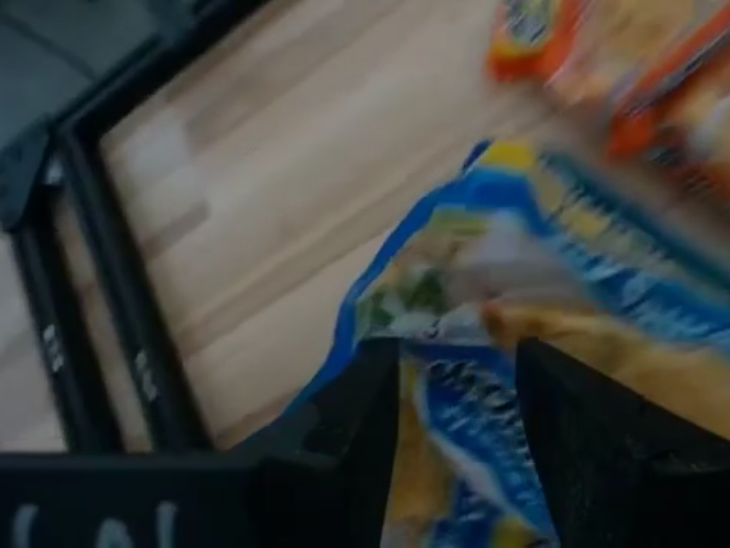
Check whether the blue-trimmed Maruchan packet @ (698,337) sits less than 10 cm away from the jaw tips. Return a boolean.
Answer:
True
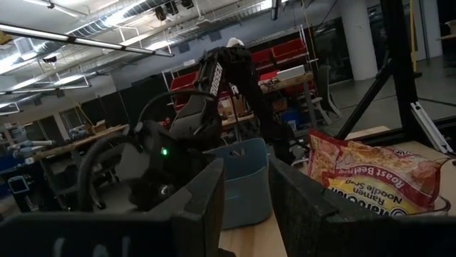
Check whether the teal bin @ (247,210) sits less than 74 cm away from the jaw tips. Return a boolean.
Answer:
True
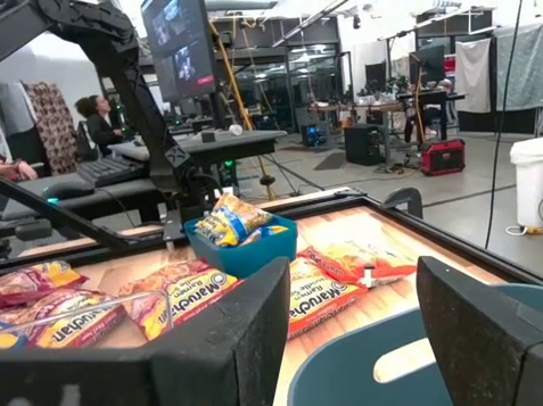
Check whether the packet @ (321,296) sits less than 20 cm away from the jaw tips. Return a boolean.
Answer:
False
